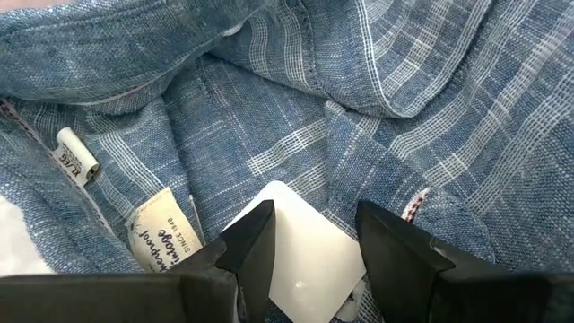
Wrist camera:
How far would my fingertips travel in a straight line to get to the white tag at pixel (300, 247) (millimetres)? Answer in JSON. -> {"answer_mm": 13}
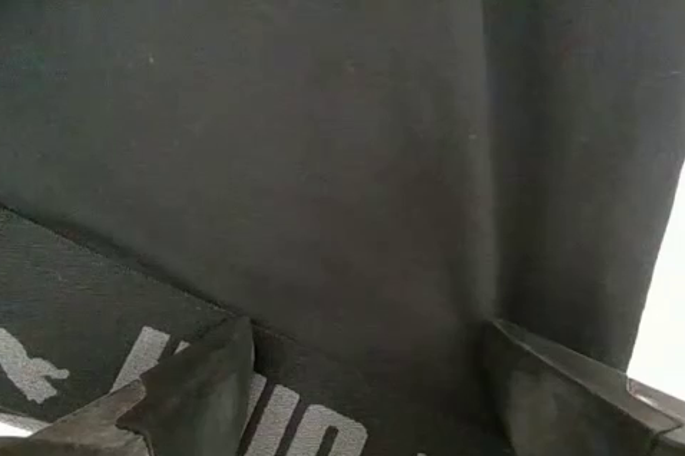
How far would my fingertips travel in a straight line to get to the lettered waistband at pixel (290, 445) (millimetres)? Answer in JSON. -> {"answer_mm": 29}
